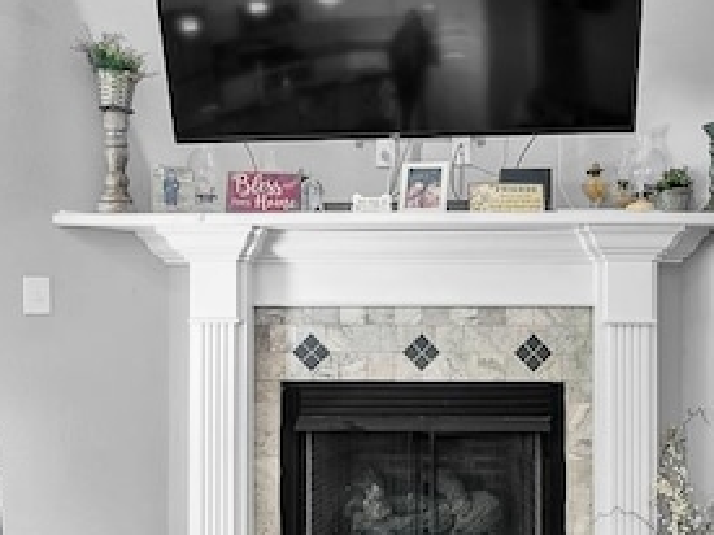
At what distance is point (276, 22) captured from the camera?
2.26 m

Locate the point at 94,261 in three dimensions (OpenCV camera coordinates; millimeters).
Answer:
(-846, -6, 2437)

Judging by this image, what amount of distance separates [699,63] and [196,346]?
1933mm

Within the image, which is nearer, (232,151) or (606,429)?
(606,429)

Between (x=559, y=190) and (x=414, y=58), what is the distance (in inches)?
30.3

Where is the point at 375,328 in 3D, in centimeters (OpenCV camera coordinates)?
(8, 22, 242)

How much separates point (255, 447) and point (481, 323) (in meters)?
0.90

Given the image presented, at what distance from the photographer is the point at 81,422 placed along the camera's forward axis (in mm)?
2366

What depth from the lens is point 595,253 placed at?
86.1 inches

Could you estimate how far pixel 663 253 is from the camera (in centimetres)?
214

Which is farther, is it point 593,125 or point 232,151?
point 232,151

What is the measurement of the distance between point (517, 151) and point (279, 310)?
41.0 inches

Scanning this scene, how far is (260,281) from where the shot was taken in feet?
8.13

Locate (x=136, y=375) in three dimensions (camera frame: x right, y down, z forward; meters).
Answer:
(-0.74, 0.38, 2.48)

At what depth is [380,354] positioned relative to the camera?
241 centimetres

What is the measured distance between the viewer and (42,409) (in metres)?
2.31

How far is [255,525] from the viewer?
2403mm

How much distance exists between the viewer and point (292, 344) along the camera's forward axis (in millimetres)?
2465

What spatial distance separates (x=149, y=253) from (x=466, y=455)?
1319 mm

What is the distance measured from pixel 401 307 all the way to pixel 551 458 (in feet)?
2.42
